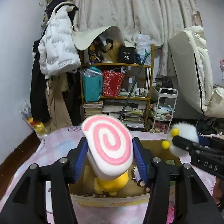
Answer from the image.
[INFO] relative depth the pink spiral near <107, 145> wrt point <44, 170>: 4.8 cm
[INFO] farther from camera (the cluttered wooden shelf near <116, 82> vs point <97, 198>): The cluttered wooden shelf near <116, 82>
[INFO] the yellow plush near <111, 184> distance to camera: 20.3 cm
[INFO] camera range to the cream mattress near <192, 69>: 59.9 cm
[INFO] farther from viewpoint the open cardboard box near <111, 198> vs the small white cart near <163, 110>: The small white cart
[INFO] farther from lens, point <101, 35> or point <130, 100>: Point <130, 100>
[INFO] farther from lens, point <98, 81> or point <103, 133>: Point <98, 81>
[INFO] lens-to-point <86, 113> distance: 108.2 cm
